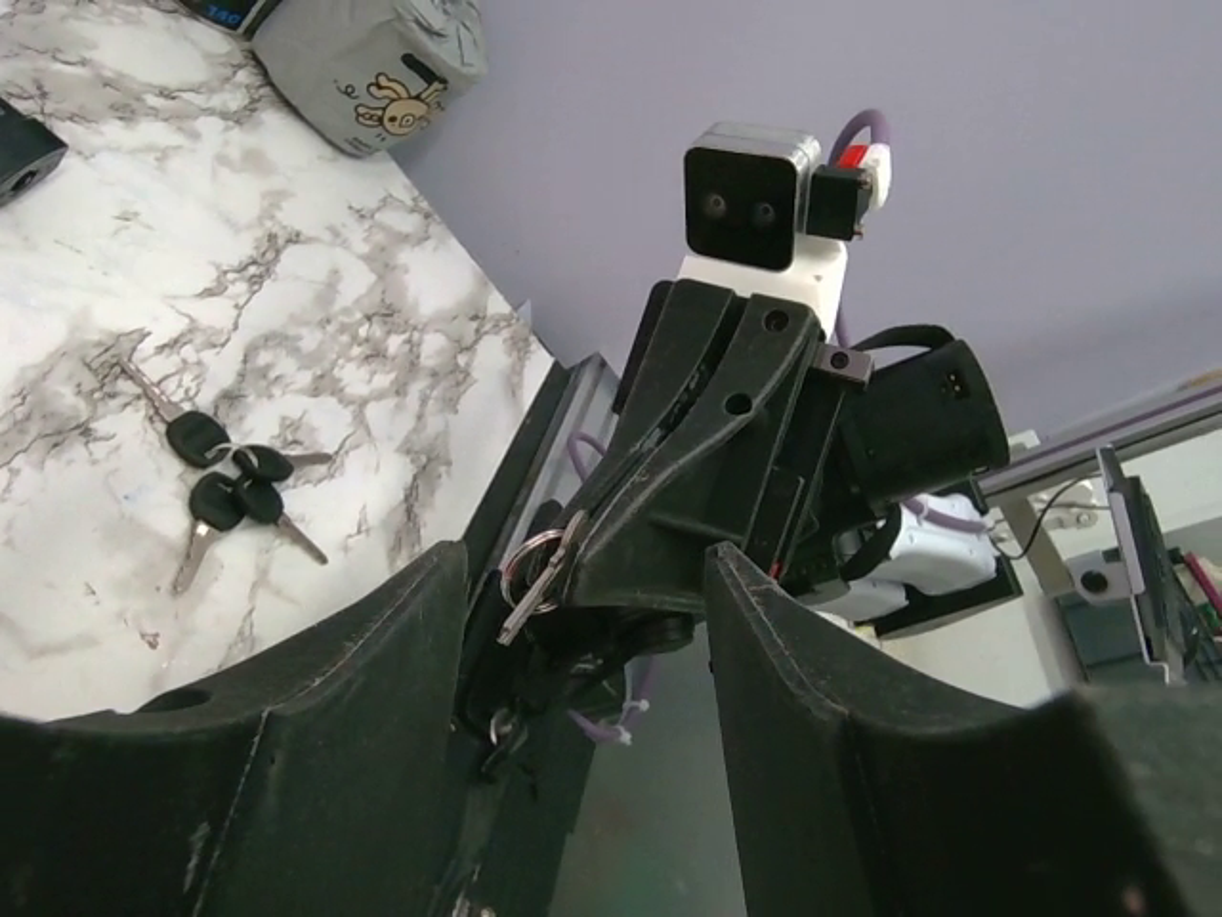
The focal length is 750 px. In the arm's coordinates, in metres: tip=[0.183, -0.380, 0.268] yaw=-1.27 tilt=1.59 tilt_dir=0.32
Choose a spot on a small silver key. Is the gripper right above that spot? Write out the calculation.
Small silver key: pixel (558, 562)
Going straight down, the gripper lands at: (51, 807)
Error right in the image ≈ 0.011 m
Error up in the image ≈ 0.013 m
Image right, in the arm's axes = (cos(yaw), sin(yaw)) = (cos(-1.27), sin(-1.27)) = (0.296, -0.955)
Image up, in the arm's axes = (-sin(yaw), cos(yaw)) = (0.955, 0.296)
Move = error right × image right + error up × image up = 0.011 × (0.296, -0.955) + 0.013 × (0.955, 0.296) = (0.016, -0.007) m
Goal = tip + move = (0.183, -0.380) + (0.016, -0.007) = (0.199, -0.387) m
Distance to move = √(0.016² + (-0.007)²) = 0.017 m
Lined up (within 0.02 m)? 0.017 < 0.02, so yes
